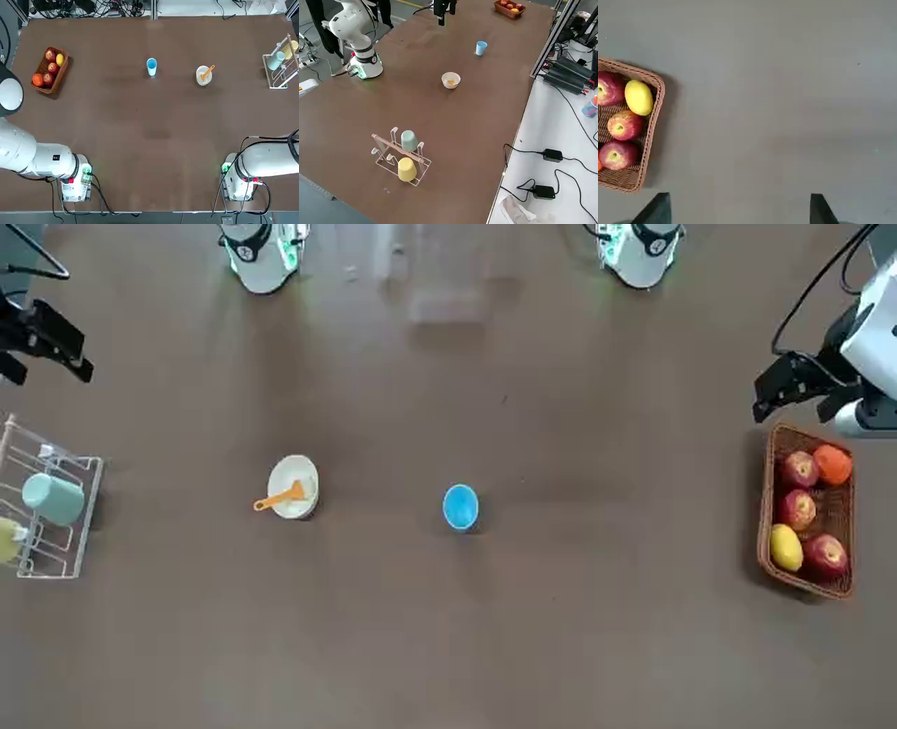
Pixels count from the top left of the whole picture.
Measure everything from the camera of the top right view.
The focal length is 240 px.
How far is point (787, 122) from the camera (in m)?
0.609
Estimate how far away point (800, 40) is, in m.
0.580
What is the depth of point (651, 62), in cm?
59.1
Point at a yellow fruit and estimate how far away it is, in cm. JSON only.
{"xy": [639, 97], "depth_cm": 54.9}
